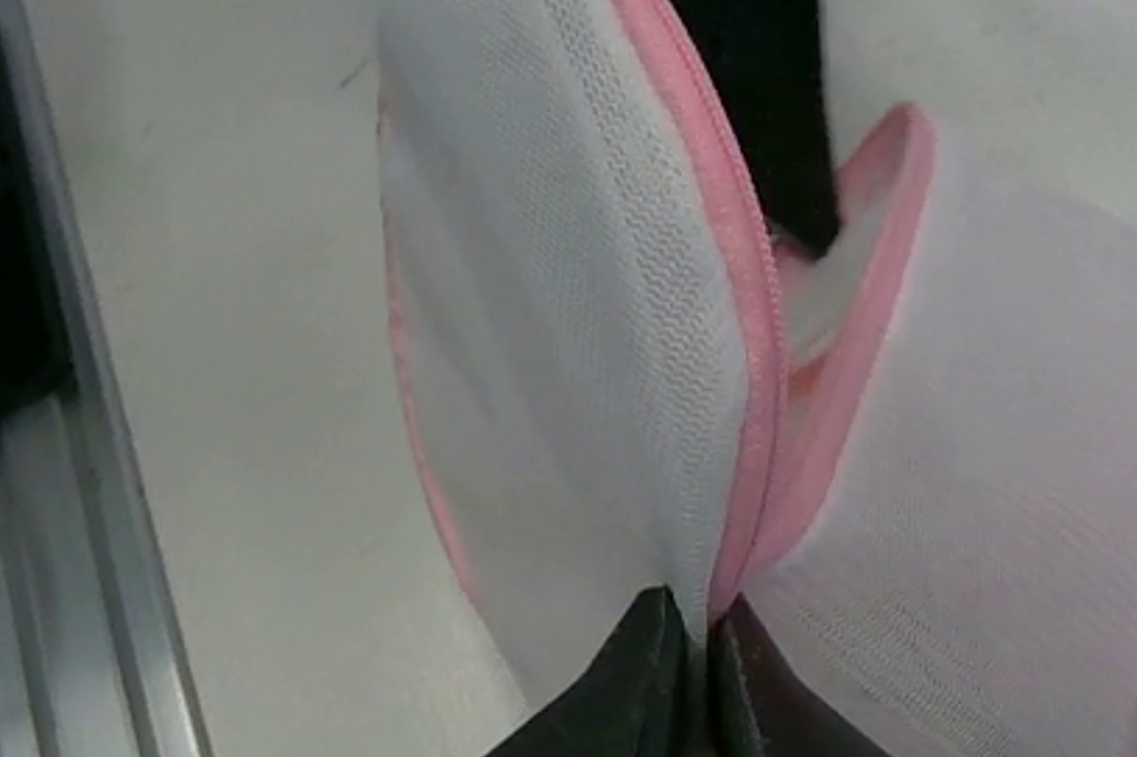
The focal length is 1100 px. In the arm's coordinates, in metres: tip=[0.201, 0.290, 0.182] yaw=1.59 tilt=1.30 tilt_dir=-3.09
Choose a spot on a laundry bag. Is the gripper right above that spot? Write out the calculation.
Laundry bag: pixel (585, 266)
Spot straight below the gripper: (693, 585)
Gap right in the picture ~ -0.009 m
Gap up in the picture ~ 0.031 m
Picture right, in the arm's axes = (cos(yaw), sin(yaw)) = (cos(1.59), sin(1.59)) = (-0.019, 1.000)
Picture up, in the arm's axes = (-sin(yaw), cos(yaw)) = (-1.000, -0.019)
Move = gap right * picture right + gap up * picture up = -0.009 * (-0.019, 1.000) + 0.031 * (-1.000, -0.019) = (-0.031, -0.010) m
Goal = tip + move = (0.201, 0.290) + (-0.031, -0.010) = (0.170, 0.280) m
Length of the move = sqrt((-0.031)**2 + (-0.010)**2) = 0.033 m
Lined up (within 0.02 m)? 0.033 >= 0.02, so no
